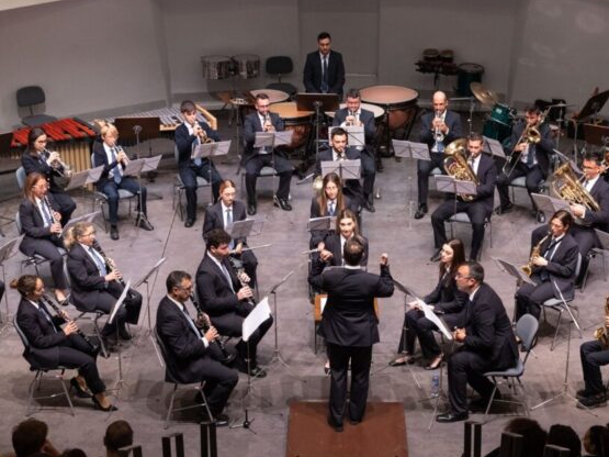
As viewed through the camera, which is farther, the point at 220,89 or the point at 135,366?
the point at 220,89

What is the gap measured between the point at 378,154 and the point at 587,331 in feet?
16.5

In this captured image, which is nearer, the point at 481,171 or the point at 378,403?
the point at 378,403

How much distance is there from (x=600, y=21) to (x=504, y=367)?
846 centimetres

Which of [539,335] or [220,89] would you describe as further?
[220,89]

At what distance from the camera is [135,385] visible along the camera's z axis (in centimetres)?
984

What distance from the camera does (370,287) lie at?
8.37 m

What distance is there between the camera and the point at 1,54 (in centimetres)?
1535

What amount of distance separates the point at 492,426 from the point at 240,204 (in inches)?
139

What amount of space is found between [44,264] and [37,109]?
4588 mm

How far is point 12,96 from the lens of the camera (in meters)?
15.6

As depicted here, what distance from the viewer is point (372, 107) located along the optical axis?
47.1 ft

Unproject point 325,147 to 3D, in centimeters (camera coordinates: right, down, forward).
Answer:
(27, -105, 1426)

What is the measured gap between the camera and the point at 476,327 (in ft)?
28.9

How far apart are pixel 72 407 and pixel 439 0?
988 cm

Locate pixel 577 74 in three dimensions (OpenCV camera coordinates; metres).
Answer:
(4.07, -2.30, 16.20)

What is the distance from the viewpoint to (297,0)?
55.5ft

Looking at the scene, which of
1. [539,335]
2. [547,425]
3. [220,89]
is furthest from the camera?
[220,89]

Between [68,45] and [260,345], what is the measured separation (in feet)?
23.7

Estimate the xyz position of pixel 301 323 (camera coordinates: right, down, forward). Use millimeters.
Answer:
(-32, 942, 10812)

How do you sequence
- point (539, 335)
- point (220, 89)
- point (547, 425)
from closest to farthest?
point (547, 425)
point (539, 335)
point (220, 89)

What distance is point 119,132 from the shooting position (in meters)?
13.3

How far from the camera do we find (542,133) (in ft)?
42.5
